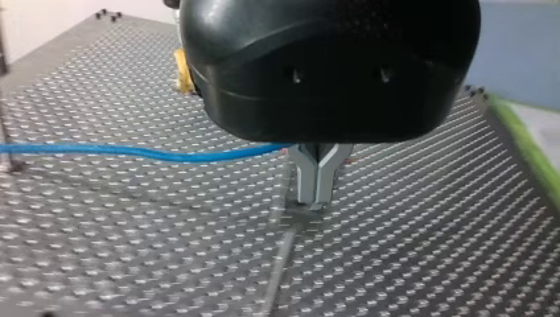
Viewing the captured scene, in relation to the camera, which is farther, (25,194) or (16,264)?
(25,194)

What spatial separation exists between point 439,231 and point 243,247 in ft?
0.751

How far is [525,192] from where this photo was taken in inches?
22.41

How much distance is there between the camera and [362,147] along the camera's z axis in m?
0.582

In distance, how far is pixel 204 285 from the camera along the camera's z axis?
0.344 metres

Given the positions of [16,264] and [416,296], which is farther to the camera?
[416,296]

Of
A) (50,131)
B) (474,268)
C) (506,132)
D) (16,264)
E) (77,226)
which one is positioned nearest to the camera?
(16,264)

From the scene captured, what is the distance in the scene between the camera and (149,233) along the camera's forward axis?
0.376 meters

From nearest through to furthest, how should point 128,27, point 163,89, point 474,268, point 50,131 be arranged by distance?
point 474,268
point 50,131
point 163,89
point 128,27

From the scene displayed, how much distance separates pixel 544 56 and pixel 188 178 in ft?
2.755

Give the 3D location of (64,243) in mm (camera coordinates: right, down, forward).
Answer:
(-189, 66, 348)

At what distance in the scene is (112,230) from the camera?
14.57 inches

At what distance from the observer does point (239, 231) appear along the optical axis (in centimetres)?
39.9

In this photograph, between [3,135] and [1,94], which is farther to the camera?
[1,94]

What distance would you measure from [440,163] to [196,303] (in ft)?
1.367

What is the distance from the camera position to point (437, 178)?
553mm

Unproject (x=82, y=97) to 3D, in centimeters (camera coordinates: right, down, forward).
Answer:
(-27.2, -9.5, 54.7)

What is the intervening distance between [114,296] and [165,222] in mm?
90

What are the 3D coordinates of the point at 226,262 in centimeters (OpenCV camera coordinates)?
(-5.2, 8.6, 36.5)

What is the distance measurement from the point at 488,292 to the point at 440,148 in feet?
0.909

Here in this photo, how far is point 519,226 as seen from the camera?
0.500m

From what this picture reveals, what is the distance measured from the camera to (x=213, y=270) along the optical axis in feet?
1.168

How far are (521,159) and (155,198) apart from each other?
0.569m
